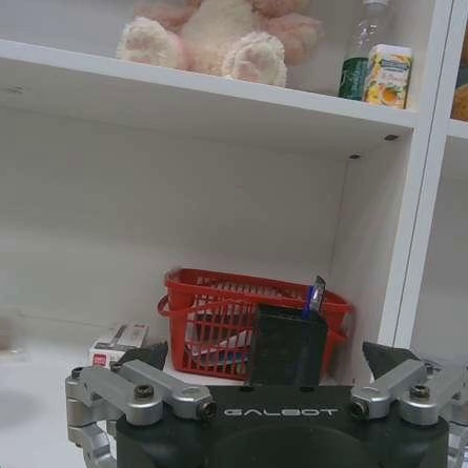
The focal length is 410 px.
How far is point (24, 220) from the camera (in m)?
0.65
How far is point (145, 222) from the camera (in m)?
0.67
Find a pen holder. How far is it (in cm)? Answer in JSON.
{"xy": [287, 346], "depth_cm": 42.1}
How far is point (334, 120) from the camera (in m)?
0.46
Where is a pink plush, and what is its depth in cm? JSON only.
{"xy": [220, 41], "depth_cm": 51.3}
